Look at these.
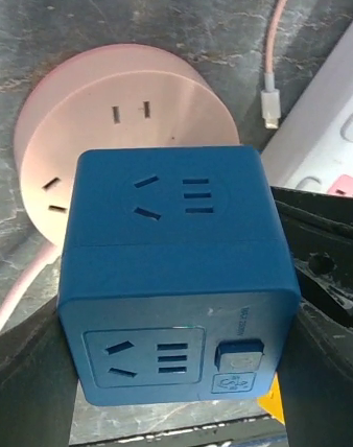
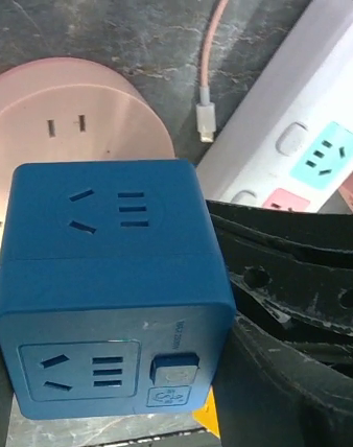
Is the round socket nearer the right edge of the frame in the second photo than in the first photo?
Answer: no
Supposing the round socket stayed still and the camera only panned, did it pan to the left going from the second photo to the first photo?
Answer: yes
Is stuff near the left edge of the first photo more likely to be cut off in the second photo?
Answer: yes
